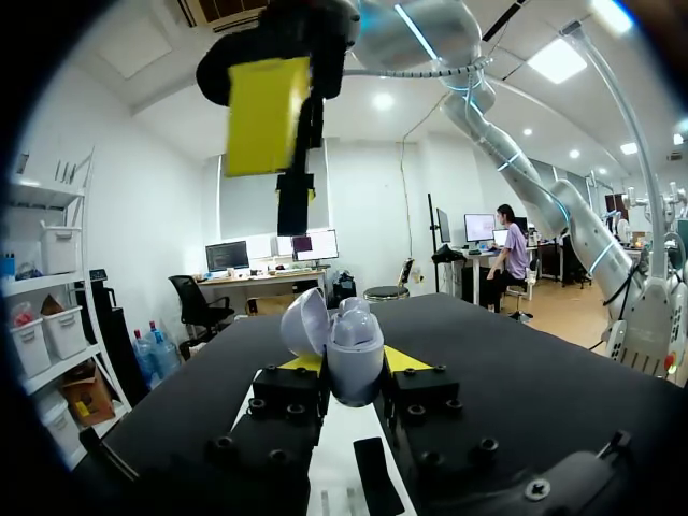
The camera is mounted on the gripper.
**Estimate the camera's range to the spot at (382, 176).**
Around 2.94 m

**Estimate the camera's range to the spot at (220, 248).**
Around 2.52 m

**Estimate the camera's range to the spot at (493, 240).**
Around 2.54 m

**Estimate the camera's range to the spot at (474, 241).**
Around 2.54 m

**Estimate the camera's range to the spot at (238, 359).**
Around 0.35 m

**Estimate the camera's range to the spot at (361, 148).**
Around 2.89 m

